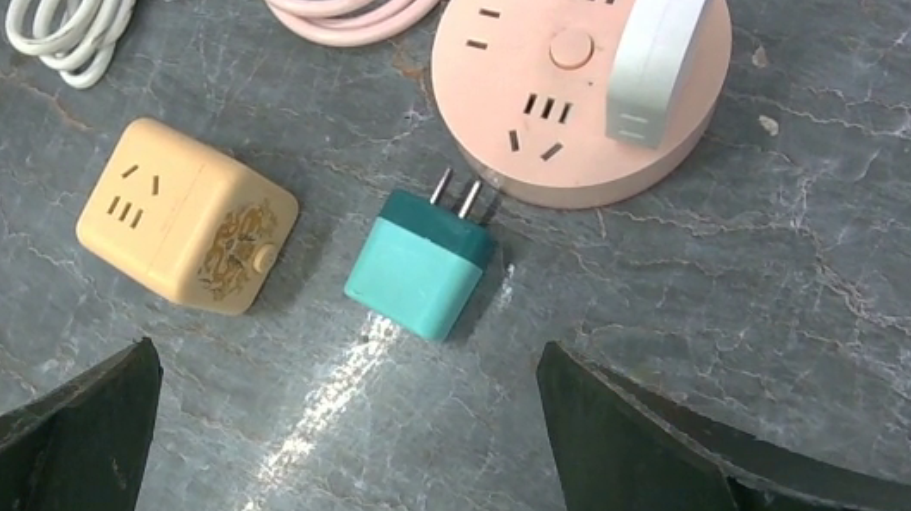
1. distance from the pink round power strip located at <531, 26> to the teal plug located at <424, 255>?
9.0 cm
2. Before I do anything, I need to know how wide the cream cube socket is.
7.5 cm
